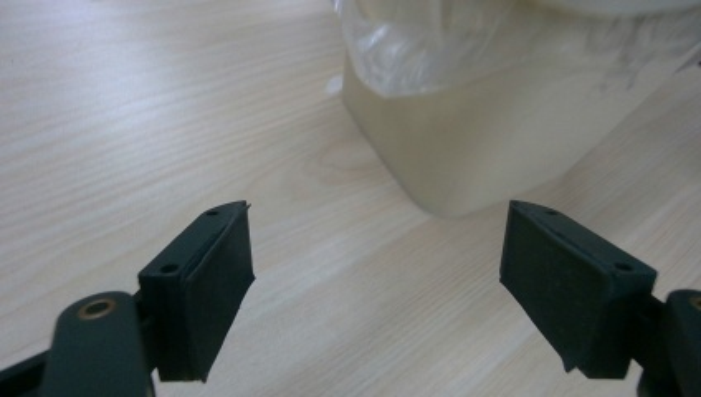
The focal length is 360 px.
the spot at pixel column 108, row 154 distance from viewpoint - 215 millimeters
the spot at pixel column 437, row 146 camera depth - 184 millimeters
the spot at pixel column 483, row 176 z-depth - 191 millimeters
